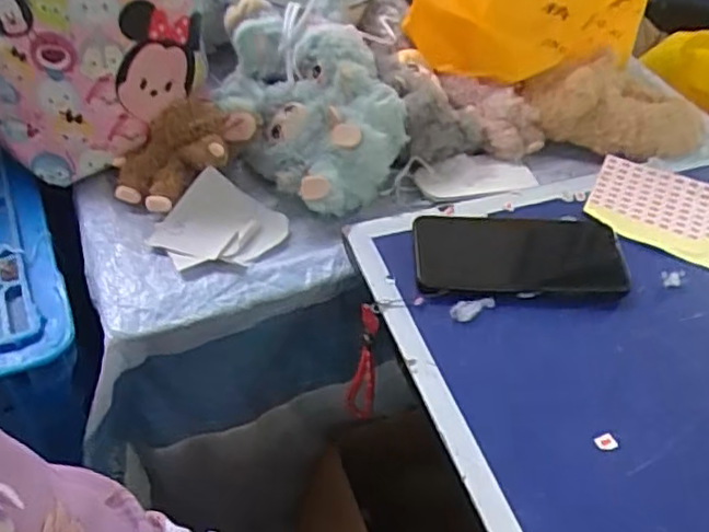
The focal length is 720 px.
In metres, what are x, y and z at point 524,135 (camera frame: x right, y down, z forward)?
(0.169, -0.130, 0.709)

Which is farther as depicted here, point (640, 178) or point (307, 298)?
point (640, 178)

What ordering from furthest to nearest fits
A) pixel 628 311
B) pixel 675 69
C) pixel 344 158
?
pixel 675 69, pixel 344 158, pixel 628 311

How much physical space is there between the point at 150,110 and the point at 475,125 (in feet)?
0.99

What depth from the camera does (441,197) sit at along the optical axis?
64.6 centimetres

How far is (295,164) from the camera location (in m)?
0.64

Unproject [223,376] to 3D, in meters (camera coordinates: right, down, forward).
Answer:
(-0.111, 0.093, 0.606)

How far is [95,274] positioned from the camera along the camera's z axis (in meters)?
0.58

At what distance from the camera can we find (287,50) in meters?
0.69

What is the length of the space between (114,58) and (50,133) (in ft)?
0.29

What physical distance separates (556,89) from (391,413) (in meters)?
0.37

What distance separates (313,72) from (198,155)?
14.0 cm

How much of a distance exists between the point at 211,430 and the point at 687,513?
39.7 centimetres

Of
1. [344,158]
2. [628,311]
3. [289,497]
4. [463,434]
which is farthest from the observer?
[289,497]

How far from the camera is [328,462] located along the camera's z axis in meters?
0.71

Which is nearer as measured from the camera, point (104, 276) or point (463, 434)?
point (463, 434)

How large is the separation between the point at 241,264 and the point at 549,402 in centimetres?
26.2

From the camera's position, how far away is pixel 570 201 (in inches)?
24.69

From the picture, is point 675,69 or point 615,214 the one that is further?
point 675,69

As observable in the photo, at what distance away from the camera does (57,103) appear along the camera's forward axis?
595 mm

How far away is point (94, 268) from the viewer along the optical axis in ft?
1.92

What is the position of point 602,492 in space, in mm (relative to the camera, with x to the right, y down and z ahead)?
(155, 141, 447)

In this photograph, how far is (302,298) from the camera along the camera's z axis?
1.920 feet
